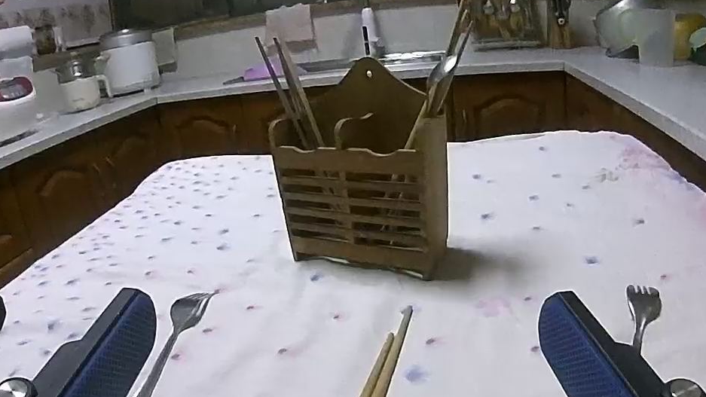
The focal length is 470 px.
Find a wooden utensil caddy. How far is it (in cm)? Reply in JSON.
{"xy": [365, 200], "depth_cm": 39.3}
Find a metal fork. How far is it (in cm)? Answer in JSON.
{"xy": [642, 299], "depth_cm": 29.3}
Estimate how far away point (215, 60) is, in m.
2.11
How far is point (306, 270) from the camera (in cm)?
42.1
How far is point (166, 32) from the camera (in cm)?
209.9
